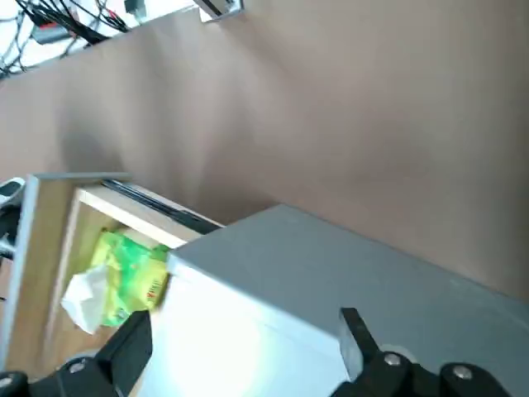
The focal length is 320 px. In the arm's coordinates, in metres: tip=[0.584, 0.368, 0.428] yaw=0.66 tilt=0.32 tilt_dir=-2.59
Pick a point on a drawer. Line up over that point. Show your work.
Drawer: at (67, 207)
Where the gripper would land: (338, 212)
Error right in the picture ≈ -0.304 m
Error up in the picture ≈ 0.029 m
Picture right, in the arm's axes = (cos(yaw), sin(yaw)) = (cos(0.66), sin(0.66)) = (0.790, 0.613)
Picture up, in the arm's axes = (-sin(yaw), cos(yaw)) = (-0.613, 0.790)
Move = error right × picture right + error up × picture up = -0.304 × (0.790, 0.613) + 0.029 × (-0.613, 0.790) = (-0.258, -0.163) m
New position = tip + move = (0.584, 0.368) + (-0.258, -0.163) = (0.326, 0.205) m
Length of the move = √((-0.258)² + (-0.163)²) = 0.305 m
Lined up already (within 0.02 m)? 0.305 ≥ 0.02, so no
